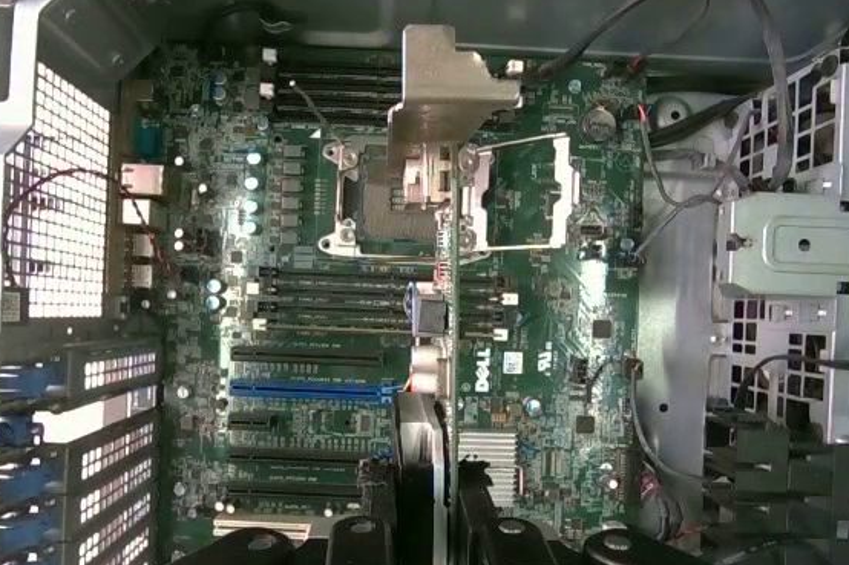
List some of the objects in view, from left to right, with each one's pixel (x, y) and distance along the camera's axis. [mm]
1. green motherboard: [290, 247], 360 mm
2. silver heatsink: [497, 449], 357 mm

